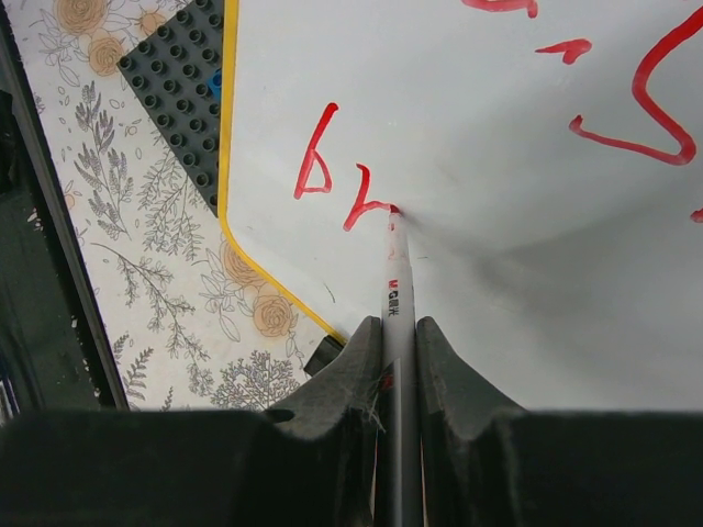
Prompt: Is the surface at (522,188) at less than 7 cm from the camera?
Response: Nope.

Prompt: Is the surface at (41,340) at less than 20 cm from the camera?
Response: Nope.

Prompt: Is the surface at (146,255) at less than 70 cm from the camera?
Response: Yep.

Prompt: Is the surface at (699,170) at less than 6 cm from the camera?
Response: Nope.

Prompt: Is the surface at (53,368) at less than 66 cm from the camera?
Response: Yep.

